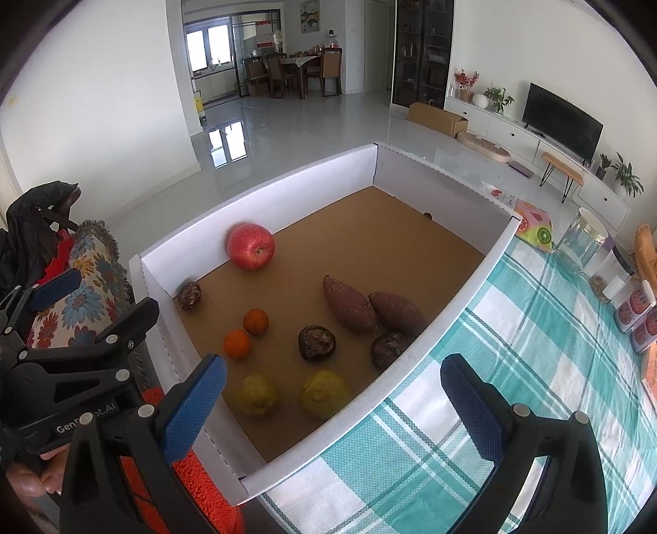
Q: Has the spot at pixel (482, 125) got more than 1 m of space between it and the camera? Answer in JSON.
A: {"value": true}
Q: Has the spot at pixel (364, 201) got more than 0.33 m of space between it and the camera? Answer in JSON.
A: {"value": true}
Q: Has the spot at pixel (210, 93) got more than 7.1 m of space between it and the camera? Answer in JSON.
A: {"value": false}
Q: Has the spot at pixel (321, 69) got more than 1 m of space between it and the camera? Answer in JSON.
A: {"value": true}
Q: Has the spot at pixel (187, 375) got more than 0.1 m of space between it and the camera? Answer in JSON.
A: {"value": true}
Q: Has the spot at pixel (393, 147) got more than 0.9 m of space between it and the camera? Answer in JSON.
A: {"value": false}
